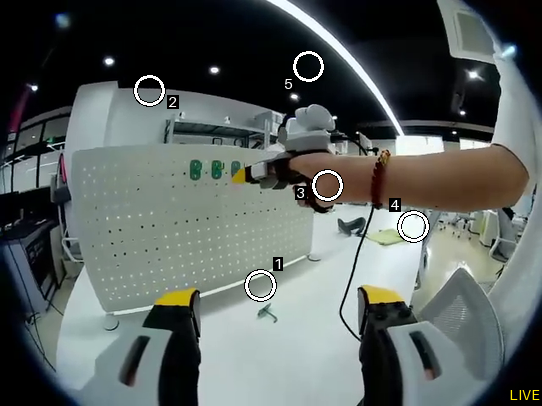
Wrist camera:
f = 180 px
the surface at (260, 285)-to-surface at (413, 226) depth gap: 55.1 cm
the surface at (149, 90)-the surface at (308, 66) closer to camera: The surface at (149, 90)
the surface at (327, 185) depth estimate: 20.7 cm
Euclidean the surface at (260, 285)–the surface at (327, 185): 37.8 cm
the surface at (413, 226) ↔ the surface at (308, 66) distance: 286.4 cm
